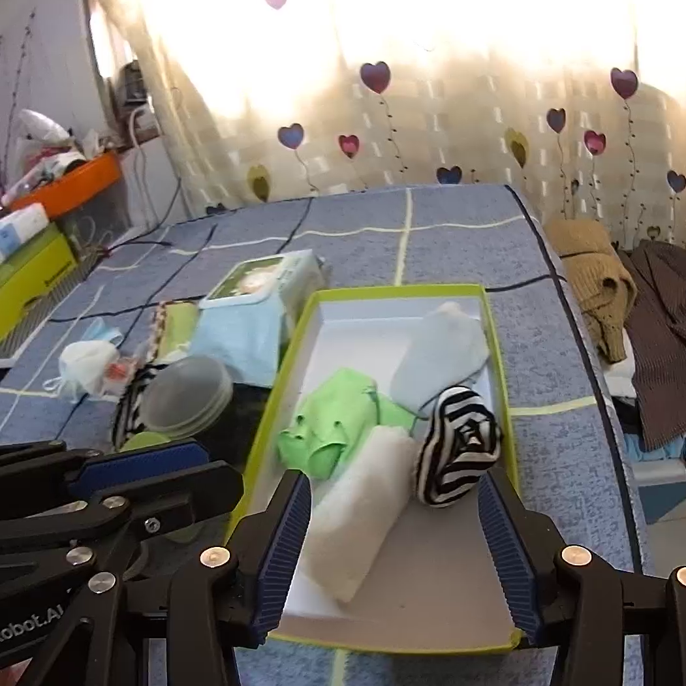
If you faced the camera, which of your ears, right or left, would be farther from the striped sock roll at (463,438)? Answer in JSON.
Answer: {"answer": "right"}
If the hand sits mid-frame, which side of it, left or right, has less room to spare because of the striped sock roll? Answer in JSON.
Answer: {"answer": "right"}
